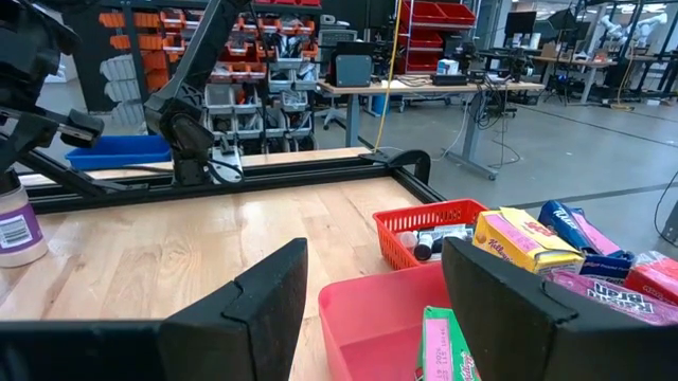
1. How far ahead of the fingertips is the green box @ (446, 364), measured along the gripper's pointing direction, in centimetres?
2.6
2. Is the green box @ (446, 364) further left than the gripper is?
No
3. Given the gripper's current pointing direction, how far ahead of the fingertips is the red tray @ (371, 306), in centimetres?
15.3
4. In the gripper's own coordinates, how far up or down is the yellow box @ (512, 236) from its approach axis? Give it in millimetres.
down 67
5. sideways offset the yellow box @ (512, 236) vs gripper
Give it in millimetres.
right 120
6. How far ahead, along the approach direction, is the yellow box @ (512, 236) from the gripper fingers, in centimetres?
13.6
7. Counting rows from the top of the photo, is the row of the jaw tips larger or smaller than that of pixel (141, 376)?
Smaller
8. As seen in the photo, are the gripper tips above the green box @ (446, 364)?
Yes
